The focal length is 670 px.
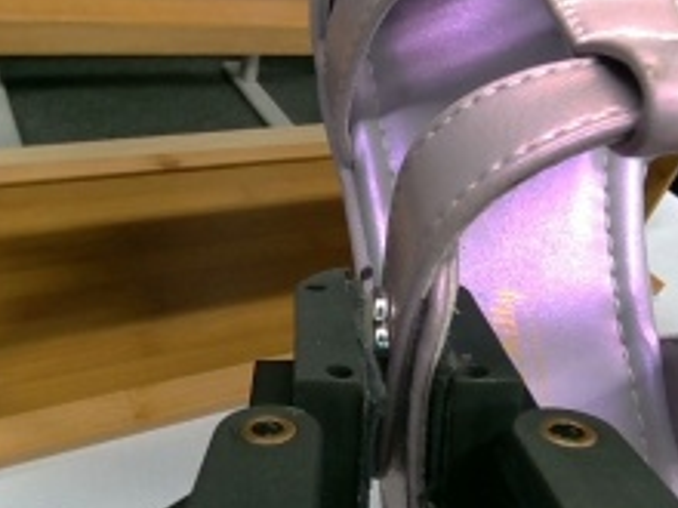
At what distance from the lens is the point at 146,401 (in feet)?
1.009

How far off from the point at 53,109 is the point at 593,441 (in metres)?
2.018

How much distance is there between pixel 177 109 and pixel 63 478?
186.3 centimetres

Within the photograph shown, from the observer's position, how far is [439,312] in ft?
0.277

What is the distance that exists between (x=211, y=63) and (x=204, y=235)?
2.070 meters

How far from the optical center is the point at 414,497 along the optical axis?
3.32 inches

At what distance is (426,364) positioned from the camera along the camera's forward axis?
0.274ft

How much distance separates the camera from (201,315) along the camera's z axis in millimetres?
367

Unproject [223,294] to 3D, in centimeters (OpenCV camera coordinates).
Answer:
(-6.7, 2.3, 38.4)

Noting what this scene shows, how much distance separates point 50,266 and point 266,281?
0.123 meters

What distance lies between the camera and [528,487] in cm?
6.8

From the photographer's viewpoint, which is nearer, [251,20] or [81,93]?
[251,20]

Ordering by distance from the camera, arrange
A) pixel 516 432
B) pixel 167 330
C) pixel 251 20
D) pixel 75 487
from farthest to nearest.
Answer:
pixel 167 330 > pixel 75 487 > pixel 251 20 > pixel 516 432

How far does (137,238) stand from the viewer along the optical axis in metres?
0.407

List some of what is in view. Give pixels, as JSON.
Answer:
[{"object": "sandal", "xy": [596, 235]}]

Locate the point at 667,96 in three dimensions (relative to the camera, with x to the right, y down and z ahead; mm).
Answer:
(34, -16, 72)

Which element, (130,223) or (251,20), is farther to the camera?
(130,223)

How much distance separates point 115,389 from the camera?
12.36 inches
